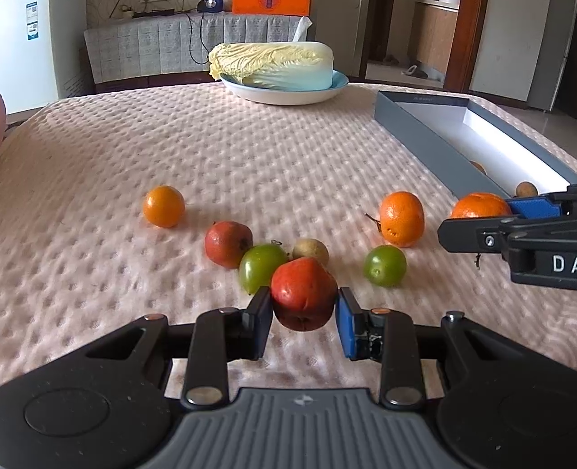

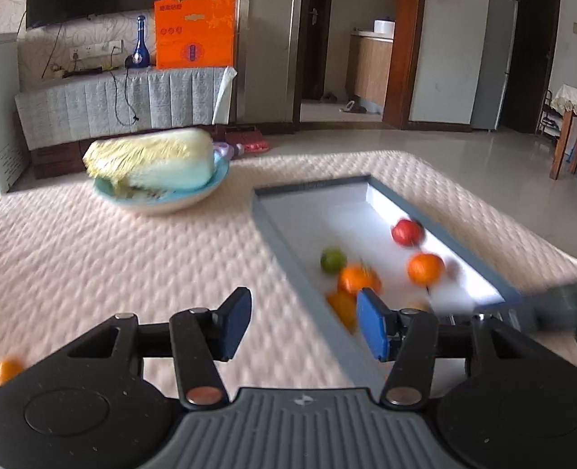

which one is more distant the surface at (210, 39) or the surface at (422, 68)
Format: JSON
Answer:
{"answer": "surface at (422, 68)"}
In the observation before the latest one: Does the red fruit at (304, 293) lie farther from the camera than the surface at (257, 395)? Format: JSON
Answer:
{"answer": true}
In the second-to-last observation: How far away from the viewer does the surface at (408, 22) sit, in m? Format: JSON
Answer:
{"answer_m": 2.9}
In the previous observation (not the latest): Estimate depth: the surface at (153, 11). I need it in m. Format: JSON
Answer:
{"answer_m": 1.6}
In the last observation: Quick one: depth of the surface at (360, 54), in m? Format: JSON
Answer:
{"answer_m": 3.1}
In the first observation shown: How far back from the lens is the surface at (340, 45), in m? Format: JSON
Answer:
{"answer_m": 2.0}
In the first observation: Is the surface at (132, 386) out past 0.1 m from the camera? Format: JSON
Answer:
{"answer": false}
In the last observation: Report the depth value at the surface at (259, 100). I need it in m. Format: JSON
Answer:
{"answer_m": 2.1}
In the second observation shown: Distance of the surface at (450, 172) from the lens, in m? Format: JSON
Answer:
{"answer_m": 2.0}
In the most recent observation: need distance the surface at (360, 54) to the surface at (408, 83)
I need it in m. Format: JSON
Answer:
{"answer_m": 1.0}
